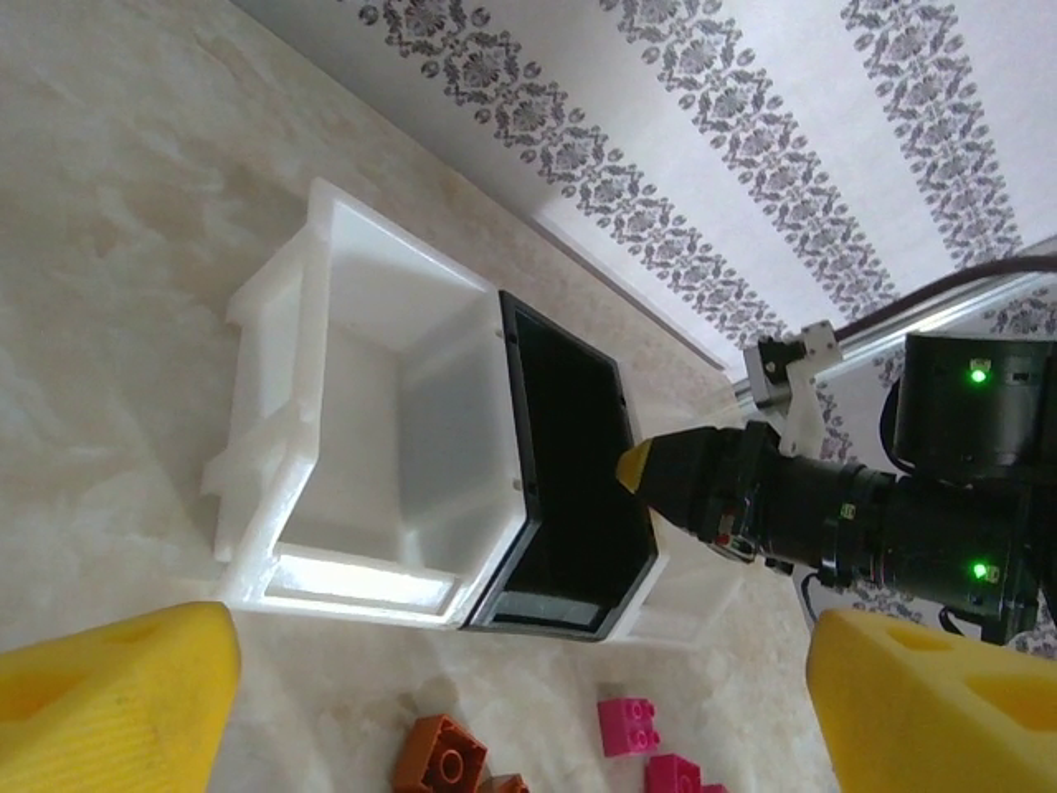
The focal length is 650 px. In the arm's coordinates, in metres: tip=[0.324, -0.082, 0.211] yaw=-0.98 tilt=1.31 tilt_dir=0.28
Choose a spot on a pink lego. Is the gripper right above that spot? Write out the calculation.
Pink lego: at (628, 724)
Where the gripper would land: below the picture
Gap right in the picture: about 0.298 m
Gap up in the picture: about 0.076 m
Picture right, in the arm's axes = (cos(yaw), sin(yaw)) = (cos(-0.98), sin(-0.98)) = (0.557, -0.830)
Picture up, in the arm's axes = (-sin(yaw), cos(yaw)) = (0.830, 0.557)
Move = gap right * picture right + gap up * picture up = 0.298 * (0.557, -0.830) + 0.076 * (0.830, 0.557) = (0.229, -0.205) m
Goal = tip + move = (0.324, -0.082) + (0.229, -0.205) = (0.553, -0.287) m
Length of the move = sqrt(0.229^2 + (-0.205)^2) = 0.307 m
Lined up (within 0.02 m)? 0.307 >= 0.02, so no
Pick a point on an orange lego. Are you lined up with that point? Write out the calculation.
Orange lego: at (443, 757)
Where the gripper would land: below the picture
Gap right in the picture: about 0.145 m
Gap up in the picture: about 0.031 m
Picture right, in the arm's axes = (cos(yaw), sin(yaw)) = (cos(-0.98), sin(-0.98)) = (0.557, -0.830)
Picture up, in the arm's axes = (-sin(yaw), cos(yaw)) = (0.830, 0.557)
Move = gap right * picture right + gap up * picture up = 0.145 * (0.557, -0.830) + 0.031 * (0.830, 0.557) = (0.106, -0.103) m
Goal = tip + move = (0.324, -0.082) + (0.106, -0.103) = (0.430, -0.185) m
Length of the move = sqrt(0.106^2 + (-0.103)^2) = 0.148 m
Lined up (within 0.02 m)? 0.148 >= 0.02, so no
